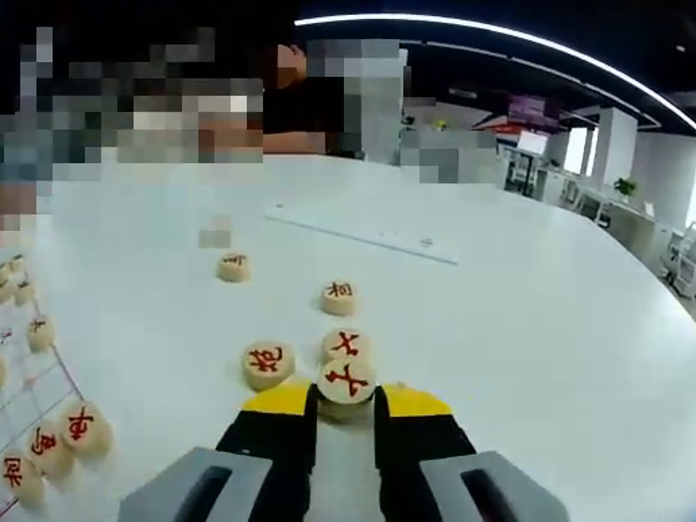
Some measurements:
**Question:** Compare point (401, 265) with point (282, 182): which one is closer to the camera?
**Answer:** point (401, 265)

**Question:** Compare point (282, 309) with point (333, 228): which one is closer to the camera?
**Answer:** point (282, 309)

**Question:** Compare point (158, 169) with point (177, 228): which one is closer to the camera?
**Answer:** point (177, 228)

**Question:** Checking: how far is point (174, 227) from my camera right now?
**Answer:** 11.3 inches

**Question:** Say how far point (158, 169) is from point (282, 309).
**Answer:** 27.5 inches

